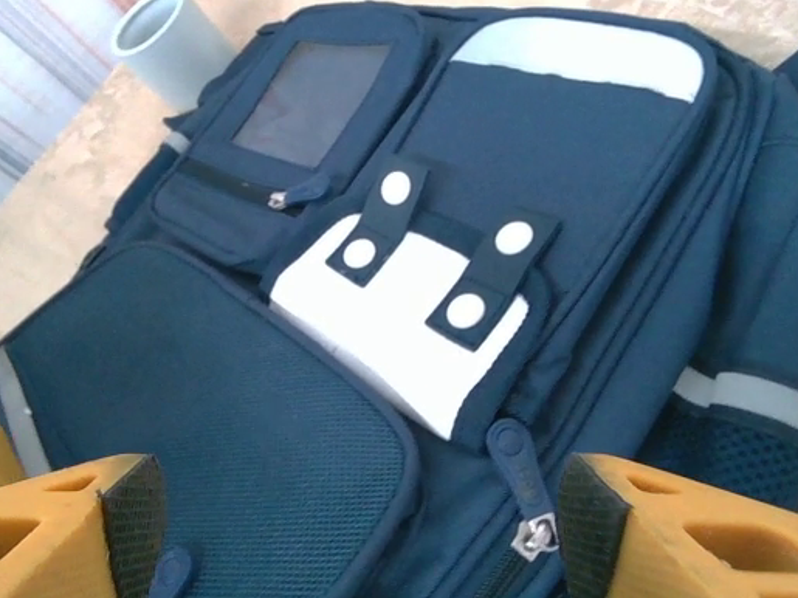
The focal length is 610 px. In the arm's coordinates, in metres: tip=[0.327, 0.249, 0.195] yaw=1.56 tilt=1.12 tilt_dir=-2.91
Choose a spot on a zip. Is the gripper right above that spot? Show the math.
Zip: at (288, 200)
Going straight down, the gripper lands at: (525, 574)
Error right in the picture ≈ -0.087 m
Error up in the picture ≈ 0.166 m
Picture right, in the arm's axes = (cos(yaw), sin(yaw)) = (cos(1.56), sin(1.56)) = (0.011, 1.000)
Picture up, in the arm's axes = (-sin(yaw), cos(yaw)) = (-1.000, 0.011)
Move = error right · picture right + error up · picture up = -0.087 · (0.011, 1.000) + 0.166 · (-1.000, 0.011) = (-0.167, -0.085) m
New position = tip + move = (0.327, 0.249) + (-0.167, -0.085) = (0.160, 0.164) m
Distance to move = √((-0.167)² + (-0.085)²) = 0.187 m
Lined up (within 0.02 m)? 0.187 ≥ 0.02, so no
